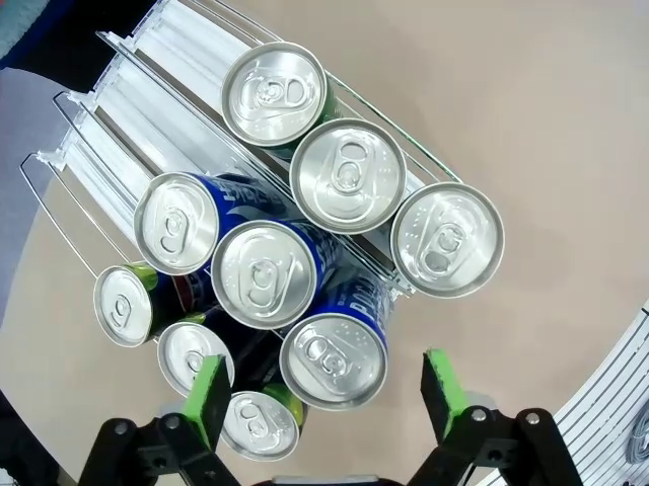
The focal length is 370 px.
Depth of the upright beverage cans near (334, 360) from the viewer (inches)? 6.7in.
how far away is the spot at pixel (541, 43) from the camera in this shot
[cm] 25.8cm.
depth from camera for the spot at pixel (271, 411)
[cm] 19.5cm.
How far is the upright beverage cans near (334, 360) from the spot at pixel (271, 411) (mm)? 60mm.
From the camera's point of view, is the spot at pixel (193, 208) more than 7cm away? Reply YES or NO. YES.
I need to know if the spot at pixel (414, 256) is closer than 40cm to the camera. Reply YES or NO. YES.
